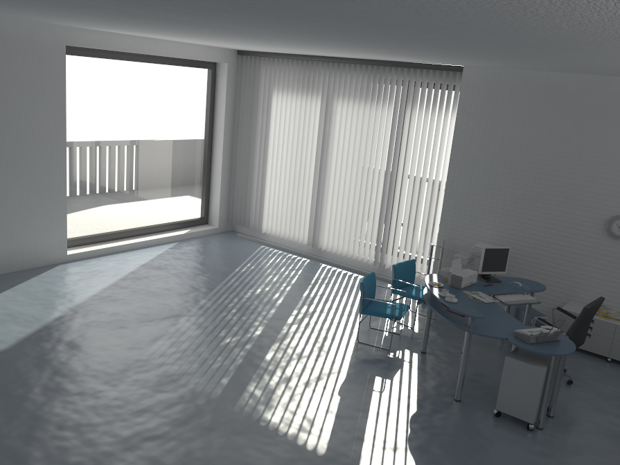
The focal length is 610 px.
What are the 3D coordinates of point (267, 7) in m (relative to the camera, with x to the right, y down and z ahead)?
(-0.24, -1.26, 3.47)

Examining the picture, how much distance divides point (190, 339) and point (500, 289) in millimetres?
3493

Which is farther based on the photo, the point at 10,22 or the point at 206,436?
the point at 10,22

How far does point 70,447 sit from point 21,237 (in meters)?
4.37

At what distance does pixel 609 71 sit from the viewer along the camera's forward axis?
6.30 metres

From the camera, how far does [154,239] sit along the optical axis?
394 inches

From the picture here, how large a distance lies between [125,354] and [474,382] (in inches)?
140

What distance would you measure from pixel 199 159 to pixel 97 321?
460 centimetres

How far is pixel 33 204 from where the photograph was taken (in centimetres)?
820

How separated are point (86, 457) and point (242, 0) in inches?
133

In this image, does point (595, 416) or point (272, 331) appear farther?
point (272, 331)

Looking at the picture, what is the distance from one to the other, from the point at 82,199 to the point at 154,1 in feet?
19.5

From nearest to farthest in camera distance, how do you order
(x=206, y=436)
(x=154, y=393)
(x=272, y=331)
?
1. (x=206, y=436)
2. (x=154, y=393)
3. (x=272, y=331)

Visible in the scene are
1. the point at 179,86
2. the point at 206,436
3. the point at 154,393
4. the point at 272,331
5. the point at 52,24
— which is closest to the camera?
the point at 206,436

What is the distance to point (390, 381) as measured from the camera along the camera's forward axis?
6.12m

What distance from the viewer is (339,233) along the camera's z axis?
978cm

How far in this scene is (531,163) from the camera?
779cm

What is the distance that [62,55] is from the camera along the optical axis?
808 cm

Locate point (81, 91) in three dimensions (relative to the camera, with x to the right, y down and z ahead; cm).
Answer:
(-324, -199, 876)

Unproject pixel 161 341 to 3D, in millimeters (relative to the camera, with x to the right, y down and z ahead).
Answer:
(-1583, 1164, 6515)

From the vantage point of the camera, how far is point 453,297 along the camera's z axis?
19.4 feet

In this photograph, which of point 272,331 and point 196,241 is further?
point 196,241

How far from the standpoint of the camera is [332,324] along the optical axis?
743 cm
